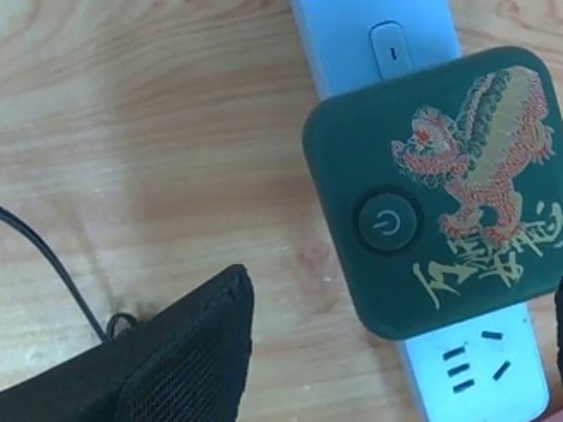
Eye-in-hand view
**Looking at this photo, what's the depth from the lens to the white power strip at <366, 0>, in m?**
about 0.216 metres

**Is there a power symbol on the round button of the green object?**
Yes, the round button is marked with a power symbol.

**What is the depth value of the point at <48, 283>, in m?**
about 0.247 metres

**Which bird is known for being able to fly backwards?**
The hummingbird is known for being able to fly backwards.

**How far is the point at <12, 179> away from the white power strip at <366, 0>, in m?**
about 0.120 metres

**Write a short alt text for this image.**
A dark green square device decorated with a dragon-like creature rests across a white power strip on a wood-grain surface.

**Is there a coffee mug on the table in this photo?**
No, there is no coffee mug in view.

